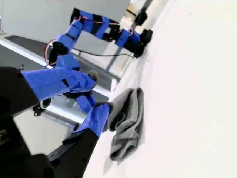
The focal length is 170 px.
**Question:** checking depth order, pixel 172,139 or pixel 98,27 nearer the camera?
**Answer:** Pixel 172,139

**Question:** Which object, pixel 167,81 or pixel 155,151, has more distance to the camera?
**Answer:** Pixel 167,81

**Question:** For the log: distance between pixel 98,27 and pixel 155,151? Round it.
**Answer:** Approximately 0.46 m

